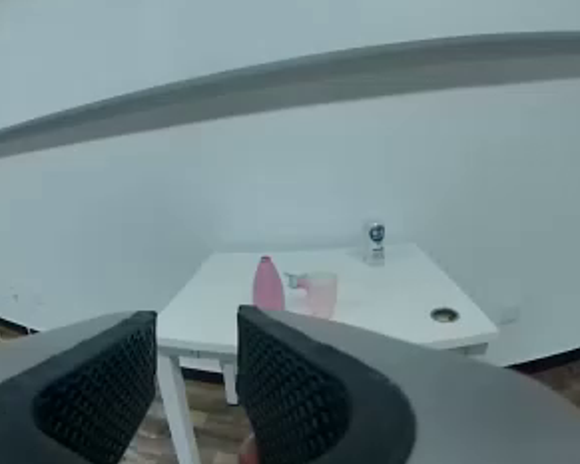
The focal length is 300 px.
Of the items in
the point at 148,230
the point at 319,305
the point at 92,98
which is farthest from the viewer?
the point at 148,230

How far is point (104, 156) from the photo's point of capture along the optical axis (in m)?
1.275

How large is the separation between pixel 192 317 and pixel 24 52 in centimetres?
161.9

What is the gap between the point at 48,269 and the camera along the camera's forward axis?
1.533m

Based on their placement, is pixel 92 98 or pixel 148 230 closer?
pixel 92 98

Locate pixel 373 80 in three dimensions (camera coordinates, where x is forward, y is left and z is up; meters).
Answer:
(1.087, -0.344, 0.554)

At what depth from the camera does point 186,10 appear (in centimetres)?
91.7

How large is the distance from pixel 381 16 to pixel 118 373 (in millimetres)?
1172

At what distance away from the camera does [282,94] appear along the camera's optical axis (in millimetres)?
1127

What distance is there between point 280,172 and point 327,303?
62.2cm

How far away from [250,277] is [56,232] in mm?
1278

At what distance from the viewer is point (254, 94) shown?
113.5 cm

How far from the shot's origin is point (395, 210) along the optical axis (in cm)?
121.6

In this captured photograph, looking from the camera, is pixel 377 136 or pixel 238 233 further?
pixel 238 233

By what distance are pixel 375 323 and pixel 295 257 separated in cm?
49.7

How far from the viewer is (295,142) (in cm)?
117.5

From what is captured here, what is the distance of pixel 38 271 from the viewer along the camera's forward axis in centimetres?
155.6

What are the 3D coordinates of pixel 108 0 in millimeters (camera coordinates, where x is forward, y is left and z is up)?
(911, 750, 1012)

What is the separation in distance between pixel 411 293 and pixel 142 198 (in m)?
1.159

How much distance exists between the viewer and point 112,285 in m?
1.481

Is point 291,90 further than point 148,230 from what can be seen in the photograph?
No

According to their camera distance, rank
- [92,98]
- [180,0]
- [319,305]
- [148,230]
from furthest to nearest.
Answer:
[148,230]
[92,98]
[180,0]
[319,305]

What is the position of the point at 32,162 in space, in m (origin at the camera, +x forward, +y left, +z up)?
(1.336, 1.506, 0.360)
